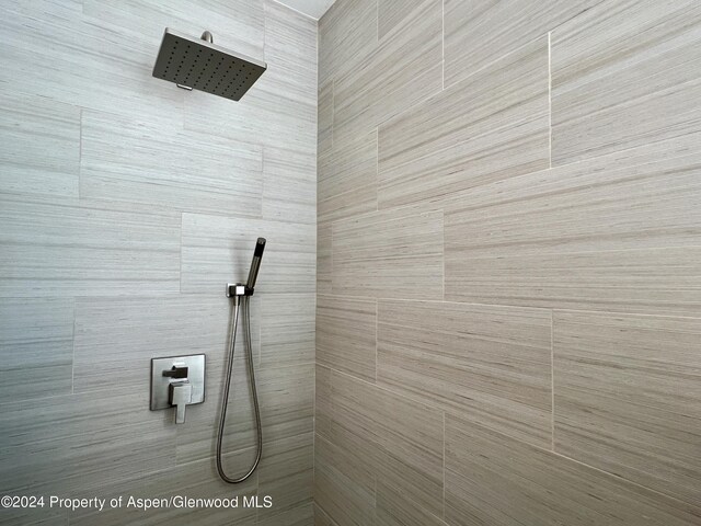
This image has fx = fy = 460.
how far away is the shower control lever handle at (x=180, y=399) from the camera in this shot
(in centimeters) Round it. Answer in a sentence.
Answer:
It's about 121 cm away.
How far are the square rain shower head at (x=205, y=66) and the spot at (x=400, y=406) from each other, in centimeters? Round it. Tell me briefly.
Answer:
About 94 cm, straight-line.
Is it the square rain shower head at (x=205, y=66) or the spot at (x=152, y=3) that's farther from the camera? Tell me briefly.
Answer:
Looks like the spot at (x=152, y=3).
camera to the spot at (x=400, y=406) distance pls
(in centimeters) Round it. Tell me briefly.
Answer:
Roughly 113 cm.
Depth of the spot at (x=686, y=444) from the viewer, in centimeters? Round it. Tell me briefly.
Answer:
Close to 70 cm.
What is the depth value of the spot at (x=510, y=44), in centimeters? Round it. Tell me briefly.
Answer:
About 92 cm from the camera.
